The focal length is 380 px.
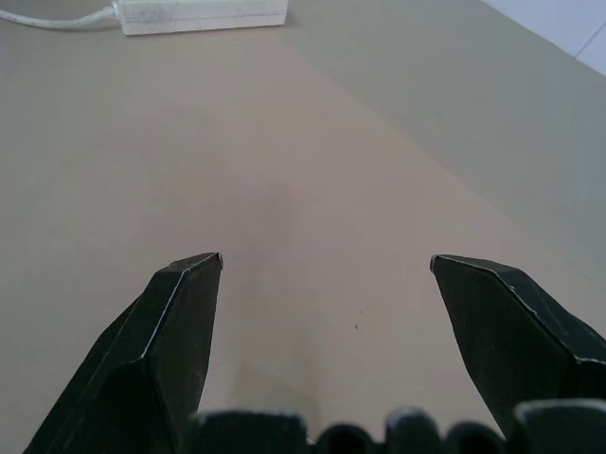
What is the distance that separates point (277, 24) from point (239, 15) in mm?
50

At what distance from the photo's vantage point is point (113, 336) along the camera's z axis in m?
0.063

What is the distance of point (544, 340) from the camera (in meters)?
0.062

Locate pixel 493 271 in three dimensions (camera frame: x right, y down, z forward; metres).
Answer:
(0.040, 0.009, 0.076)

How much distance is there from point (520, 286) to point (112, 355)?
0.075 m

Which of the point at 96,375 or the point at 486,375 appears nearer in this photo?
the point at 96,375

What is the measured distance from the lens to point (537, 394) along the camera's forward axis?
6.5cm

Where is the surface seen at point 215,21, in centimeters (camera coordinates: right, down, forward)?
(-8.8, -21.8, 39.3)

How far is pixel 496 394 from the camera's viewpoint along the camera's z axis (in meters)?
0.076

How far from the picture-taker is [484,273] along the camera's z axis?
3.11 inches

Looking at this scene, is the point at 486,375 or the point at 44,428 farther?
the point at 486,375

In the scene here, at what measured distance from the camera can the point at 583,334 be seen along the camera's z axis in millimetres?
62

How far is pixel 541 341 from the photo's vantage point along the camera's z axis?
0.063 meters

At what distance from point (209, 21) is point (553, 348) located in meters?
0.427

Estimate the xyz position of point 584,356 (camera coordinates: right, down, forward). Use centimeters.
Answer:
(4.5, 2.0, 5.8)

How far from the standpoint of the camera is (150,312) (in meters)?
0.066

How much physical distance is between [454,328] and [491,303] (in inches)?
0.77

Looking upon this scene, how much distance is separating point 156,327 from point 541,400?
0.068 m

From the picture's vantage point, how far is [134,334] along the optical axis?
0.062m

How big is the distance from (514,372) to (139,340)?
0.068 m
